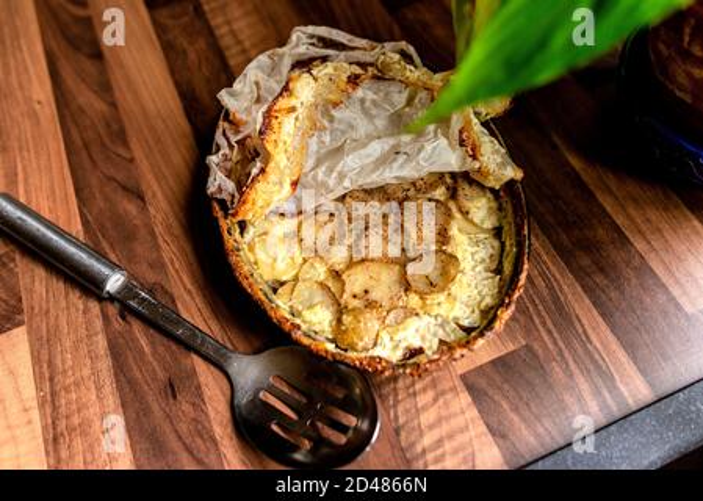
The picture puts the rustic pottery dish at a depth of 72 cm.
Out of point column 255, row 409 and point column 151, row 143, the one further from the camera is point column 151, row 143.
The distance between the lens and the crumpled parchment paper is 74 cm.
